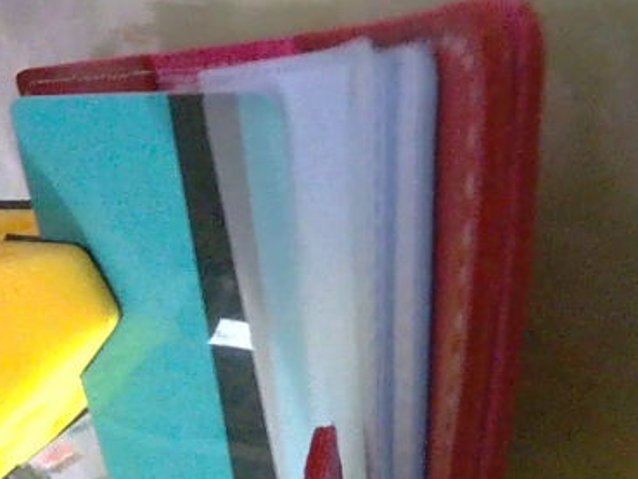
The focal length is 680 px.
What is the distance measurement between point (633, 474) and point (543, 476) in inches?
0.49

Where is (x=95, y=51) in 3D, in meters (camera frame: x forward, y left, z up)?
(0.153, 0.049, 0.041)

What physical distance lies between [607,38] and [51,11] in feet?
0.48

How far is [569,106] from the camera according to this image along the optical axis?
6.5 centimetres

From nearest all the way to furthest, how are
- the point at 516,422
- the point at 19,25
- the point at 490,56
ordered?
the point at 490,56
the point at 516,422
the point at 19,25

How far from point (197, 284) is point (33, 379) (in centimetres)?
3.4

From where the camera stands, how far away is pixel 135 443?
0.13 metres

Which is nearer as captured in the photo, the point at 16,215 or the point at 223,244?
the point at 223,244

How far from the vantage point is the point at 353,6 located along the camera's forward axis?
8.5cm

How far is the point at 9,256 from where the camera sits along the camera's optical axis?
11.4 cm

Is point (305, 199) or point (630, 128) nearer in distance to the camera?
point (630, 128)

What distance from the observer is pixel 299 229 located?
0.287 feet

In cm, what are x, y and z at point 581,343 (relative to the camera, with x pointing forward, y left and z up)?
(7.0, -2.8, -1.1)

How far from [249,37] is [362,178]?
4.3 centimetres

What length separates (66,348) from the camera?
0.376 ft

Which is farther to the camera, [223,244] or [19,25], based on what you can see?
[19,25]

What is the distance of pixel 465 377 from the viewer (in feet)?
0.20

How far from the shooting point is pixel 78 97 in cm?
10.5

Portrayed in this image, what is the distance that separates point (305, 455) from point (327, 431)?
15 millimetres

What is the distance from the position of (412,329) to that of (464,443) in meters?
0.01

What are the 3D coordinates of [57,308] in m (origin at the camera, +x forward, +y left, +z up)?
(0.114, 0.043, -0.011)

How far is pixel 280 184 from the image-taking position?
0.290 feet

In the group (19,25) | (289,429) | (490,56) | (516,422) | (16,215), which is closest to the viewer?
(490,56)
